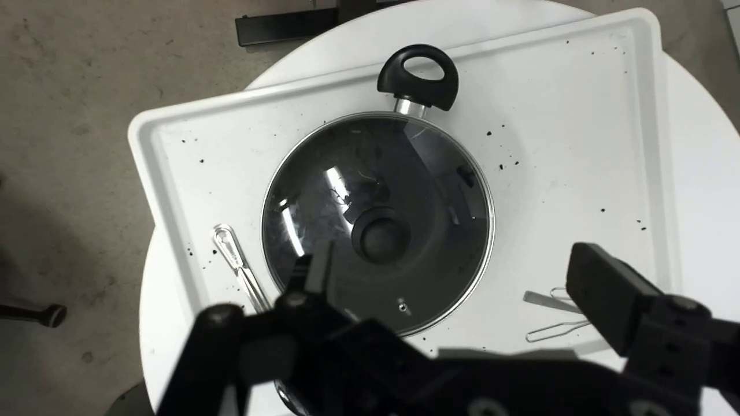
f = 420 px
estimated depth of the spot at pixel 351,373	0.090 meters
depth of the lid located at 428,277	0.481 meters
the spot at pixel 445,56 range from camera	0.441 meters
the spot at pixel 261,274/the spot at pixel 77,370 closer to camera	The spot at pixel 261,274
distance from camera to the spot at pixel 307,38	1.235 meters
